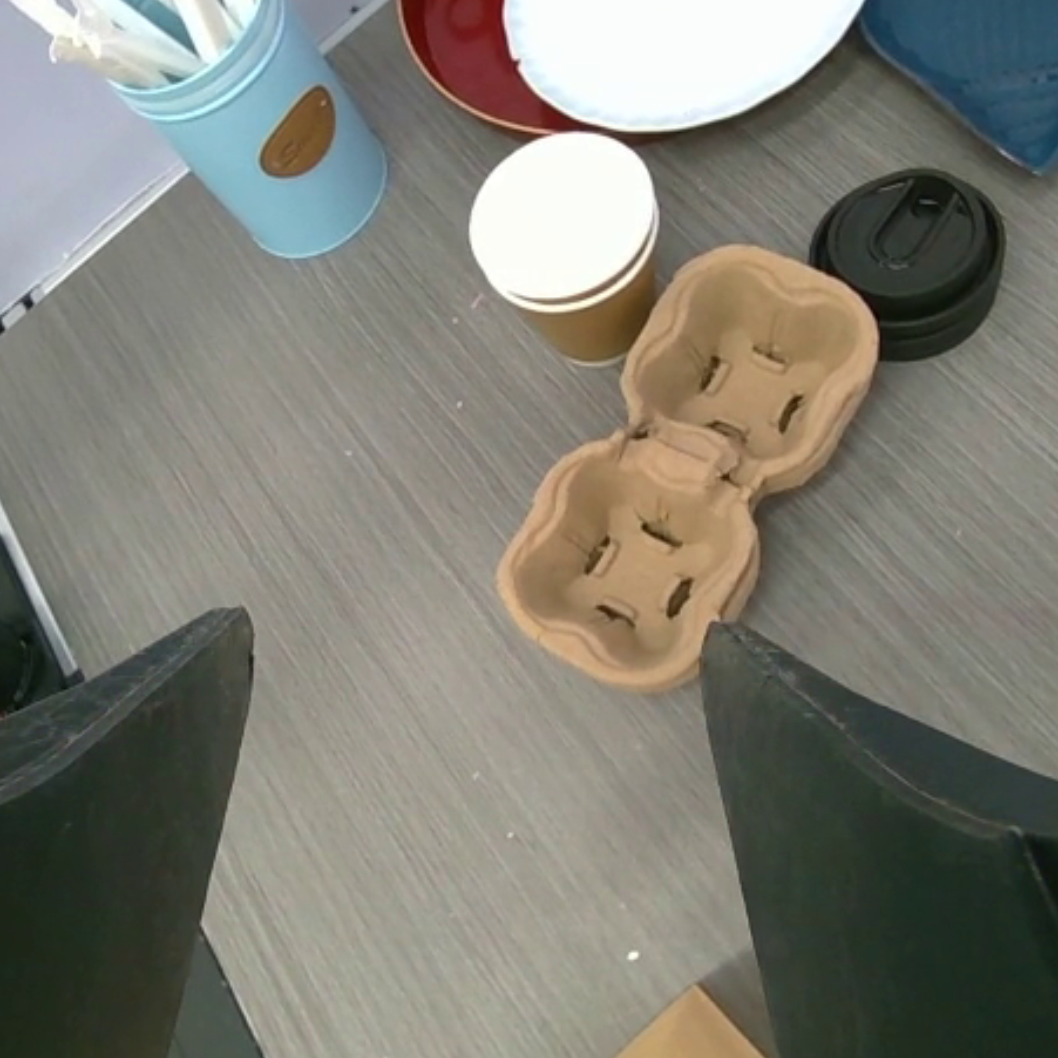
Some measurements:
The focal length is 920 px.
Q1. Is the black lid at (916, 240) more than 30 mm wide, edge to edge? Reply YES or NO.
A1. YES

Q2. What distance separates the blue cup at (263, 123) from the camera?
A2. About 0.495 m from the camera.

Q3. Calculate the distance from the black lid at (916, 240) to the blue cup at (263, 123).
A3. The distance is about 0.342 m.

